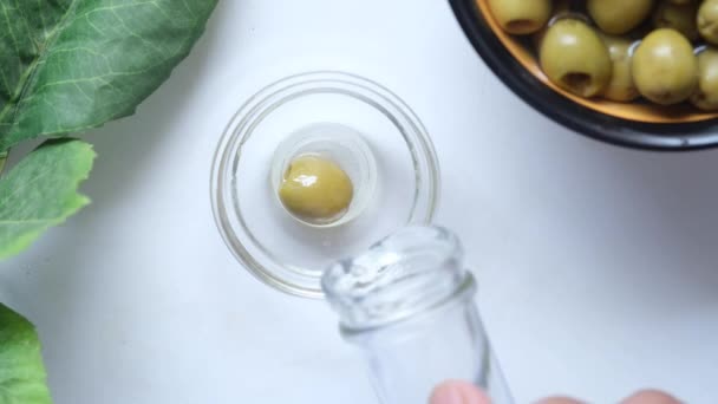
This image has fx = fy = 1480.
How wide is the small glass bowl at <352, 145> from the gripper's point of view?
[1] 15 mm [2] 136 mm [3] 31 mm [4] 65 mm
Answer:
[4] 65 mm
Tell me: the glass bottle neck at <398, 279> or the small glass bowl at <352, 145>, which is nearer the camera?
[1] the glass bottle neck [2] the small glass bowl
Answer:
[1] the glass bottle neck
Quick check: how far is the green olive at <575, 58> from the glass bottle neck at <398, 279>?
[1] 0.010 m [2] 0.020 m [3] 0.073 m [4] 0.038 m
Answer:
[3] 0.073 m
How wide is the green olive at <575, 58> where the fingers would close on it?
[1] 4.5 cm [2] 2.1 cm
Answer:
[2] 2.1 cm
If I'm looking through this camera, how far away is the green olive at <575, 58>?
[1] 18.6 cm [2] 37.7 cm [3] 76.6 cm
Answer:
[2] 37.7 cm
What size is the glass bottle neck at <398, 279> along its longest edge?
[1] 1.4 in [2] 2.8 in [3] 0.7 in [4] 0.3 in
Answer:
[1] 1.4 in
